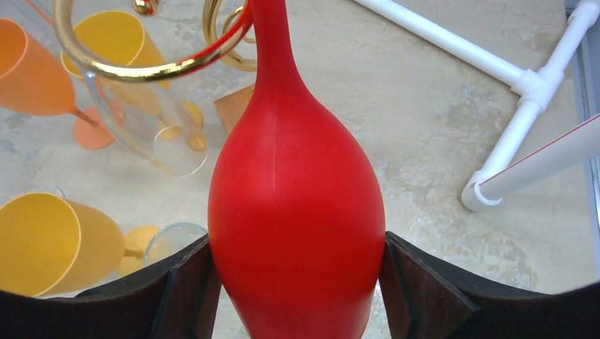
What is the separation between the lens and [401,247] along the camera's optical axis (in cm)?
10.8

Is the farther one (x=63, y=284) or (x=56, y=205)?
(x=56, y=205)

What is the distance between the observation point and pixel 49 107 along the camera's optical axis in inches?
13.77

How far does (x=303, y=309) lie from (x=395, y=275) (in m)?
0.035

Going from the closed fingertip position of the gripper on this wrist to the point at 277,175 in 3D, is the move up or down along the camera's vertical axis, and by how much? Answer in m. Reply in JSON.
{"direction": "up", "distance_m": 0.026}

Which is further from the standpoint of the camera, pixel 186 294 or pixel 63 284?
pixel 63 284

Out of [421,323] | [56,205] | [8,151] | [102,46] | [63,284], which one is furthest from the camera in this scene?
[8,151]

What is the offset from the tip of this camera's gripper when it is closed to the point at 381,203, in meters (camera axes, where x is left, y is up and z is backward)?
(-0.030, 0.015, 0.035)

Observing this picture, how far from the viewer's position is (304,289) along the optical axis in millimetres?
98

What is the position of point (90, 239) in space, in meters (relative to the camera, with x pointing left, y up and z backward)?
(0.175, -0.054, -0.248)

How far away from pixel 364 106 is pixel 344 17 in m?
0.169

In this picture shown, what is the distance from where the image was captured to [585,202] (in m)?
0.394

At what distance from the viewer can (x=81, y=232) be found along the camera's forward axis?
0.240 m

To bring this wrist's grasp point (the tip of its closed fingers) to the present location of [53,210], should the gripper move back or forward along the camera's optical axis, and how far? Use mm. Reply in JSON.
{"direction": "forward", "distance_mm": 120}

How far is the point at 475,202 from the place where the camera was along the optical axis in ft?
1.198

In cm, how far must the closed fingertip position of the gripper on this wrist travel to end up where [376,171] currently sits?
28.8

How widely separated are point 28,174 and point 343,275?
532mm

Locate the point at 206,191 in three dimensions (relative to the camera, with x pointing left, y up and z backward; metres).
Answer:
(0.136, -0.024, -0.419)

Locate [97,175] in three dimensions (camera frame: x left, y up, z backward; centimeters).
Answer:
(29.6, -0.2, -43.2)

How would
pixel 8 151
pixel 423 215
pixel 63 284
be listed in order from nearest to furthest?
pixel 63 284 < pixel 423 215 < pixel 8 151

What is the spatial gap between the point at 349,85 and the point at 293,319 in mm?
408

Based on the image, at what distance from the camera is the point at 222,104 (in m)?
0.436

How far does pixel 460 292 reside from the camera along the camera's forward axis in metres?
0.068

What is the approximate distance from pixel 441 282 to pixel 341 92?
41.1 cm

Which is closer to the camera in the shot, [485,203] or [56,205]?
[56,205]

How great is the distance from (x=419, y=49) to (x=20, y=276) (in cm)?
54.6

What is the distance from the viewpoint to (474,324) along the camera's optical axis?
0.199 ft
